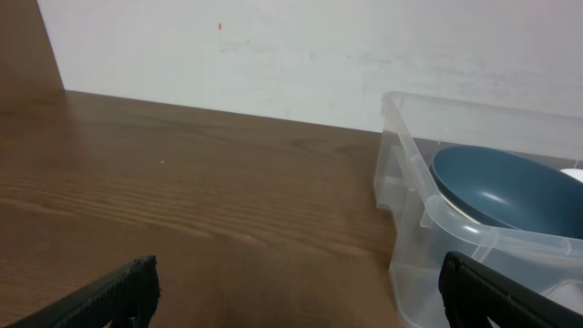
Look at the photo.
[request] How far must the end effector move forward until its tips are level with the blue bowl near (513, 192)? Report lengths in centimeters.
[reply] 23 cm
[request] how much to nudge the hand left or right for the blue bowl near (513, 192)
Report lengths in centimeters.
[reply] Right 27 cm
